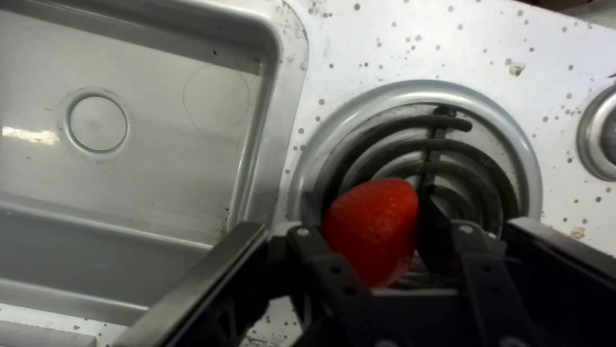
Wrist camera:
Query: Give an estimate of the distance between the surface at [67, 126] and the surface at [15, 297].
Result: About 0.111 m.
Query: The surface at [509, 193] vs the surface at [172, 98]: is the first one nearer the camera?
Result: Yep
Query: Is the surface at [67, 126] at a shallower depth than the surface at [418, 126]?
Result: Nope
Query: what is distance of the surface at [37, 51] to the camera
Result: The surface at [37, 51] sits about 0.231 m away.
